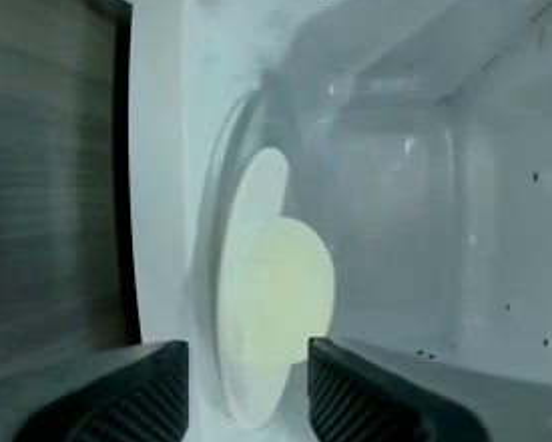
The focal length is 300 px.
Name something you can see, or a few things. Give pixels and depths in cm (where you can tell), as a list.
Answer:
- white microwave (504, 201): 23.6 cm
- white plate (265, 284)

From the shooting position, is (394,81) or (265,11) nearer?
(265,11)

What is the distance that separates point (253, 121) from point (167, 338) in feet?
0.39

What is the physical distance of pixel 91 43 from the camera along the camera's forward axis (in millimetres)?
112

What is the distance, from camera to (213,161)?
5.05 inches

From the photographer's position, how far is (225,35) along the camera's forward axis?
0.14 metres

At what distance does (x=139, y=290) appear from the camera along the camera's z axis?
0.12 m

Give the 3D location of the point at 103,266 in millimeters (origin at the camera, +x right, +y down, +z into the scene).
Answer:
(-80, 22, 129)

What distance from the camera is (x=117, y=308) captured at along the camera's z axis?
0.447ft

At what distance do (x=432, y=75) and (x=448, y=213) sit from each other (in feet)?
0.51

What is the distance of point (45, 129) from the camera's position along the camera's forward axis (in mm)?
97

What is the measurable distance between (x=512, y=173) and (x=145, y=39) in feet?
0.93

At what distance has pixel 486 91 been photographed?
232mm

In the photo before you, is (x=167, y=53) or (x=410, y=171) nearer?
(x=167, y=53)

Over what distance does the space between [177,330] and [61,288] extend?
52mm

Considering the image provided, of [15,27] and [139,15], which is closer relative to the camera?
[15,27]

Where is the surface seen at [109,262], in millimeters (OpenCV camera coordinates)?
(-79, 21, 132)

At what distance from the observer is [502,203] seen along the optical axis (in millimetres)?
239
